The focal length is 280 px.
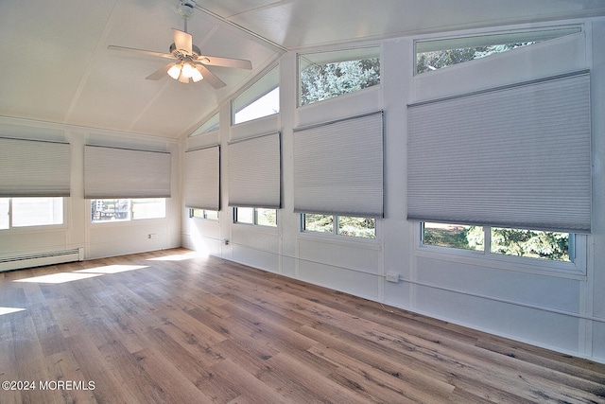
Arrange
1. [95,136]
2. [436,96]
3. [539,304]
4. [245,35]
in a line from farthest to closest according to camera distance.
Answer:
[95,136] → [245,35] → [436,96] → [539,304]

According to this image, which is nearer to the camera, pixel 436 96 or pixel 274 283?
pixel 436 96

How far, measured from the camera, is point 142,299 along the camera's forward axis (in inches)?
145

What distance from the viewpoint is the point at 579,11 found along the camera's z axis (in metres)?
2.30

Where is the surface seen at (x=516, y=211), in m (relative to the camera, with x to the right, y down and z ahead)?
(2.00, 0.09, 2.59)

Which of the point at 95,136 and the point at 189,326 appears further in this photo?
the point at 95,136

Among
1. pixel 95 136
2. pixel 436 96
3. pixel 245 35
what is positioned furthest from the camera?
pixel 95 136

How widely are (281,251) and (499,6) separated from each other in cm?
403

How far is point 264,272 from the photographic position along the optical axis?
4.93 m

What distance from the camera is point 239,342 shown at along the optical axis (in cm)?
261

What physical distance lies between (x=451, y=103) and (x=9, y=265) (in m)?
7.43

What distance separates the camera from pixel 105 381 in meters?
2.07

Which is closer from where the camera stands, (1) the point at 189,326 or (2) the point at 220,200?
(1) the point at 189,326

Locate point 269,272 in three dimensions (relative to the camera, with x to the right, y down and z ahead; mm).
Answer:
(-576, 1235, 4891)

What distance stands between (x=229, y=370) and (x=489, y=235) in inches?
109

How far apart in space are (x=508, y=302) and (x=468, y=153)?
4.91 ft

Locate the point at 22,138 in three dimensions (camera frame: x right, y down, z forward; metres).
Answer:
(-5.04, -1.14, 4.98)

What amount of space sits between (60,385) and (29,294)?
8.74 feet

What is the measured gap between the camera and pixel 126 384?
2039 millimetres

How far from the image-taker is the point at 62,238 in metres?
5.47

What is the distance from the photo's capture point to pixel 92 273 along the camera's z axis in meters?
4.84

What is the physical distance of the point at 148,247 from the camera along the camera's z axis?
662cm

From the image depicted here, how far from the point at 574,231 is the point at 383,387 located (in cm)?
206
